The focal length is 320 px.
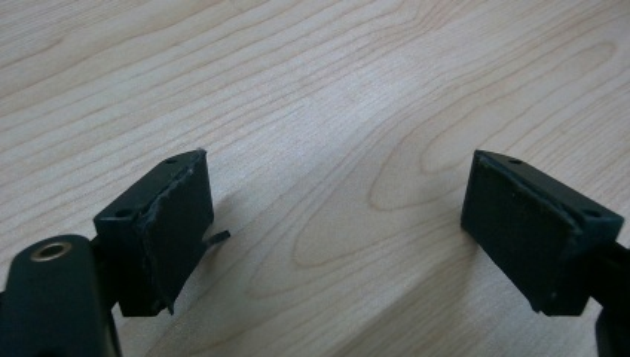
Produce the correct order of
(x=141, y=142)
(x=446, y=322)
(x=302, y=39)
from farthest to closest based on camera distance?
(x=302, y=39) > (x=141, y=142) > (x=446, y=322)

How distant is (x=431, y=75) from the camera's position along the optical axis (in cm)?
12.4

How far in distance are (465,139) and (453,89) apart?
21 mm

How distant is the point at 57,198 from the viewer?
0.335ft

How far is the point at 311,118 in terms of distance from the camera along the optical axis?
11.6 cm

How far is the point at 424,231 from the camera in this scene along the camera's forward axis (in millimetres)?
99

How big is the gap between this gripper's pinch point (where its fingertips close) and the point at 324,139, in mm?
17

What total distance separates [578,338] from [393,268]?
0.171ft

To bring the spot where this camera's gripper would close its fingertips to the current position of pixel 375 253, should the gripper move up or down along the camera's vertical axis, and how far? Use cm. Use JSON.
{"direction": "down", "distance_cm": 2.0}

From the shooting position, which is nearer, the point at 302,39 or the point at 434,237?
the point at 434,237

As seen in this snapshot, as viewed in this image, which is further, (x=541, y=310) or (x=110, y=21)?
(x=110, y=21)

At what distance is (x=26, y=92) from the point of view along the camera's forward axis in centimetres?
11.9

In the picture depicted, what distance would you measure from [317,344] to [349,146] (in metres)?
0.062

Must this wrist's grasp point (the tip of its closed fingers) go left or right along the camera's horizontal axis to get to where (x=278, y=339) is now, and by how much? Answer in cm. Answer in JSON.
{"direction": "left", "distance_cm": 2.0}

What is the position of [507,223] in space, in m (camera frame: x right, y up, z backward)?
(0.045, -0.010, -0.075)

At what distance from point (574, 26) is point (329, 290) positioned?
5.92 inches

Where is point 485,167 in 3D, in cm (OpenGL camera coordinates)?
(4.3, 0.3, -8.1)

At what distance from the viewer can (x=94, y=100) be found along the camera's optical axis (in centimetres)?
11.8

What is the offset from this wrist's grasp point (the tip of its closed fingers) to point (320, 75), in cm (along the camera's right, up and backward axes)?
(-0.8, 4.2, -1.2)

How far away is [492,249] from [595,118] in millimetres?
79

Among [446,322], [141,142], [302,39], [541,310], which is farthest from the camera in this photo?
[302,39]

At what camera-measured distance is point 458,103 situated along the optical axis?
119mm

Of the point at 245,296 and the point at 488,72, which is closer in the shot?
the point at 245,296

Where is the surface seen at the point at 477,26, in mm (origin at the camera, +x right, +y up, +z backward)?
(69, 65, -136)

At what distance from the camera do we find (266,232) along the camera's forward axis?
0.098 m

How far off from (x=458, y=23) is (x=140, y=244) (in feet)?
0.472

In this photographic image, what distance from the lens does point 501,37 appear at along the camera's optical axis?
0.436ft
